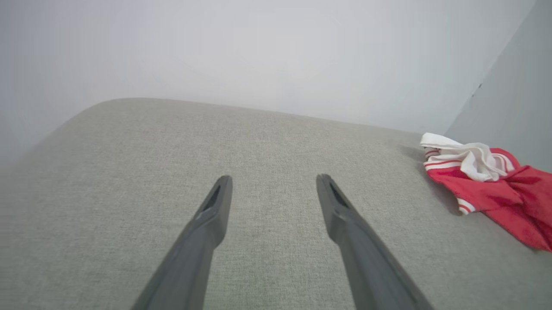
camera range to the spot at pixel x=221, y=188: 93 millimeters.
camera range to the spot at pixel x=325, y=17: 520 millimeters.
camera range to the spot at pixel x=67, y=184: 236 millimeters.
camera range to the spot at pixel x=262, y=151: 325 millimeters.
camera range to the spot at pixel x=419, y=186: 315 millimeters.
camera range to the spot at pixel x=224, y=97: 621 millimeters.
